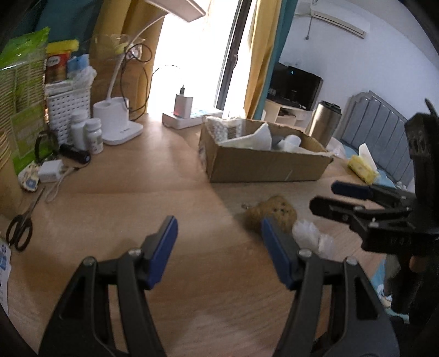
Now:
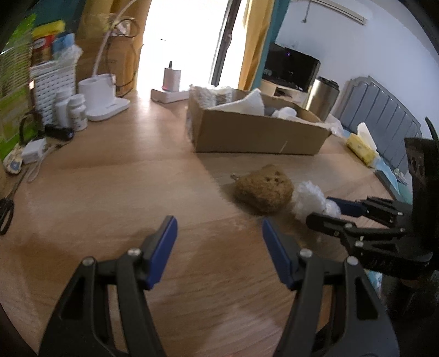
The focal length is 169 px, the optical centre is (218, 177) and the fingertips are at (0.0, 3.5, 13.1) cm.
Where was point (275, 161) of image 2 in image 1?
[281, 190]
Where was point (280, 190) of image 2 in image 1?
[285, 220]
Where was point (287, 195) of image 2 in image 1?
[291, 224]
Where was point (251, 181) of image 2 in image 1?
[260, 212]
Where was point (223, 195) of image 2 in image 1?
[235, 224]
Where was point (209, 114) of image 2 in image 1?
[223, 150]
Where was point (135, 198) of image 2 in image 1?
[153, 226]
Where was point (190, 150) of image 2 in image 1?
[204, 181]
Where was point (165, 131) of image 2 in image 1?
[178, 160]
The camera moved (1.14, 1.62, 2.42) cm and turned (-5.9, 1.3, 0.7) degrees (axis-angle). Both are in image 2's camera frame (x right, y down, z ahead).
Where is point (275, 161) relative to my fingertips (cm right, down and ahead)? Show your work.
Match in image 1: (281, 190)
Lens distortion: too large to triangulate
Depth by eye ≈ 25.6 cm
Right of the camera ≈ 9.0 cm
Down from the camera ≈ -2.5 cm
From the fingertips = (right, down, depth) − fingertips = (9.0, -2.5, 25.6) − (0.0, 3.5, 13.1) = (9.0, -6.0, 12.5) cm
Between the fingers? no
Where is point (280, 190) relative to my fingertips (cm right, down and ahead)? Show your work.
Match in image 1: (285, 220)
Lens distortion: too large to triangulate
Depth by eye ≈ 16.5 cm
Right of the camera ≈ 6.4 cm
Down from the camera ≈ 1.4 cm
From the fingertips = (right, down, depth) − fingertips = (6.4, 1.4, 16.5) − (0.0, 3.5, 13.1) = (6.4, -2.1, 3.4) cm
Between the fingers? no
